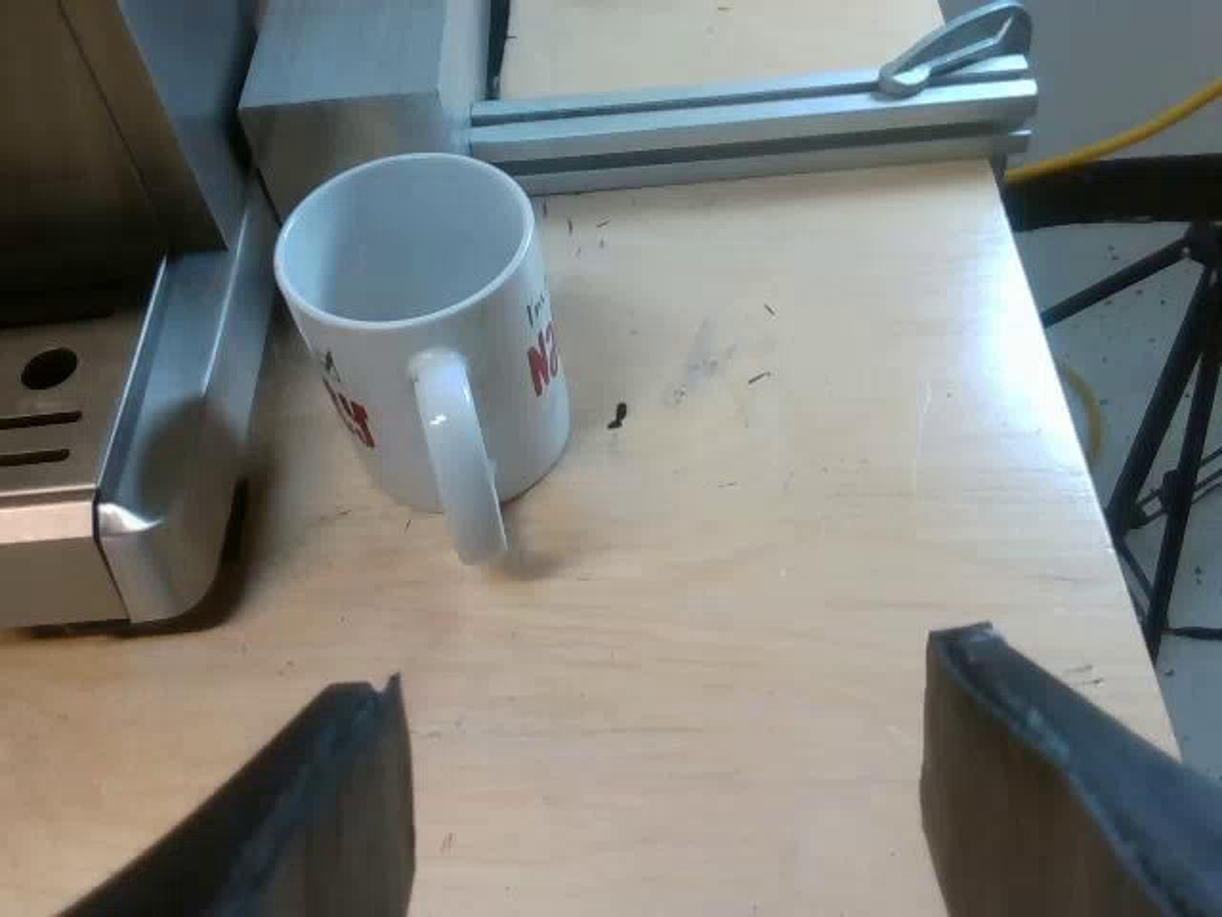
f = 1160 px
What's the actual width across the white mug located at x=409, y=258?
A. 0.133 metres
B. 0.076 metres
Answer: B
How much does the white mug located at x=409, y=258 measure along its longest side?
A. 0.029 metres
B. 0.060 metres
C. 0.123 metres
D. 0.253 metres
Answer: C
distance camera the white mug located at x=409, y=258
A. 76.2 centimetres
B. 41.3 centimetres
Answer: B
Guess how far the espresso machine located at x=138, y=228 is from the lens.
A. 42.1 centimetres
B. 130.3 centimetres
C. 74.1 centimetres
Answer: A
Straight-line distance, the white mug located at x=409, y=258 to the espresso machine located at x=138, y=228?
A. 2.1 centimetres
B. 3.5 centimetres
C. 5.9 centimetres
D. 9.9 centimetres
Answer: D
